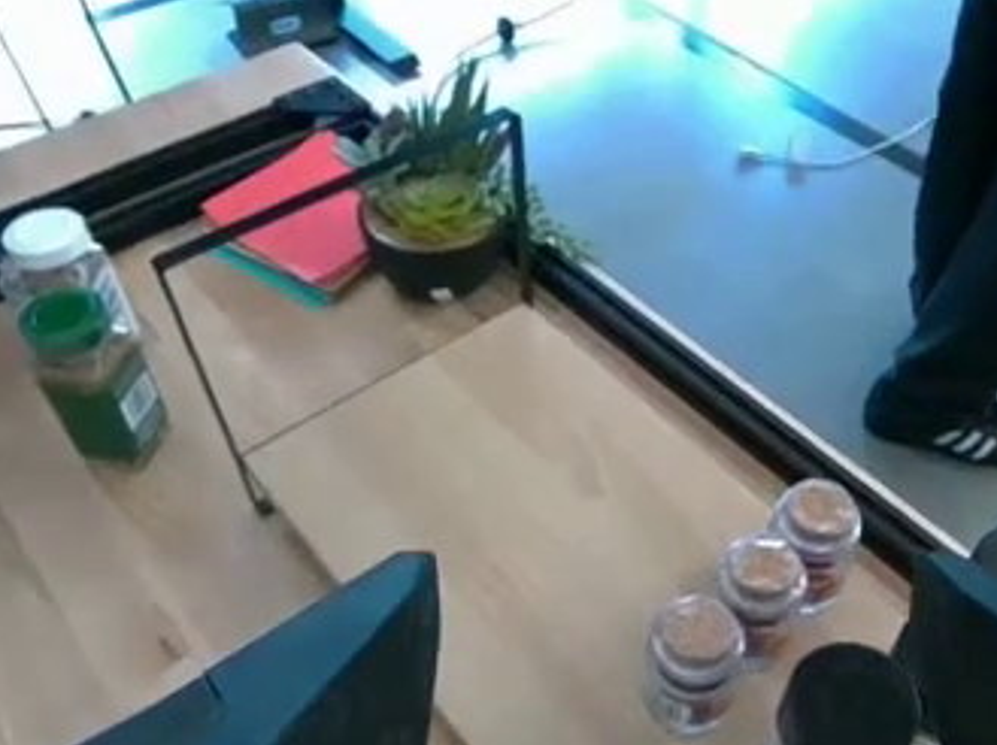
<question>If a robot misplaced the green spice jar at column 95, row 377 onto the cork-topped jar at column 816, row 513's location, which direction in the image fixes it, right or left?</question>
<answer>left</answer>
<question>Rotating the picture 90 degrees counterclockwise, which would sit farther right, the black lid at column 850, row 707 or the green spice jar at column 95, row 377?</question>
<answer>the black lid</answer>
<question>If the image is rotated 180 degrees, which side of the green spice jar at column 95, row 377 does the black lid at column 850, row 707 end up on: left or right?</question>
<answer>left</answer>
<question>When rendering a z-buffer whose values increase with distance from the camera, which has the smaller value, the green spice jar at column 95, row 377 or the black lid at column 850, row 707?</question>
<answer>the black lid</answer>
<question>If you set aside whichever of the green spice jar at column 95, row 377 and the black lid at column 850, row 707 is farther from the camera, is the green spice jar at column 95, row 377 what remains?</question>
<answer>no</answer>
